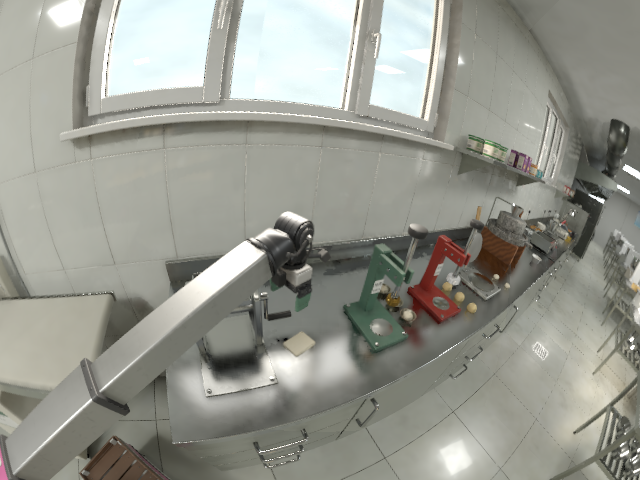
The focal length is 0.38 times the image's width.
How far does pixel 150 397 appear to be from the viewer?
103.6 cm

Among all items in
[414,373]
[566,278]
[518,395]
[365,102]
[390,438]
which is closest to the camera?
[414,373]

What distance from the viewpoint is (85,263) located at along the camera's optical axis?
0.705 meters

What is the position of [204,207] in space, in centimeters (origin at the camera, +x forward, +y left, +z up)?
(86.2, 44.4, 12.5)

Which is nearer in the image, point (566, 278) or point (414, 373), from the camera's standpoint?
point (414, 373)

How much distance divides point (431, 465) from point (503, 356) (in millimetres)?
1279

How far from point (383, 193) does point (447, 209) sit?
0.624m

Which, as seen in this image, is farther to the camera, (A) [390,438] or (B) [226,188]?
(A) [390,438]

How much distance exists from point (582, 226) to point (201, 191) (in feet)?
23.117

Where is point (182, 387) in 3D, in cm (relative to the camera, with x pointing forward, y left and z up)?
(54.0, 40.0, -42.9)

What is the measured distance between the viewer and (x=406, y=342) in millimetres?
815

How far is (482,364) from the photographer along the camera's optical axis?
1549mm

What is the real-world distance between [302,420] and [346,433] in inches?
24.87

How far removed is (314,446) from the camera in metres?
0.872

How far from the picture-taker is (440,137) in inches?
47.60

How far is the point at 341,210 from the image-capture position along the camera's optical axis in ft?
3.737

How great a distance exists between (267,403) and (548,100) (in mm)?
3727

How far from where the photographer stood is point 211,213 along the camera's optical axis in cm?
88.6

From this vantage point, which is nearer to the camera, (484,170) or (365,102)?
(365,102)

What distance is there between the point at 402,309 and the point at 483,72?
1533 mm

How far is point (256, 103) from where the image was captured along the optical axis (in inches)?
32.38

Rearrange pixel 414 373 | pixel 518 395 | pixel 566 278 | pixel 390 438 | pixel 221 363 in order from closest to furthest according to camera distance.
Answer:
1. pixel 221 363
2. pixel 414 373
3. pixel 390 438
4. pixel 518 395
5. pixel 566 278

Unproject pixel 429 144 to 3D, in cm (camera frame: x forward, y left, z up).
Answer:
(108.7, -55.5, 48.4)
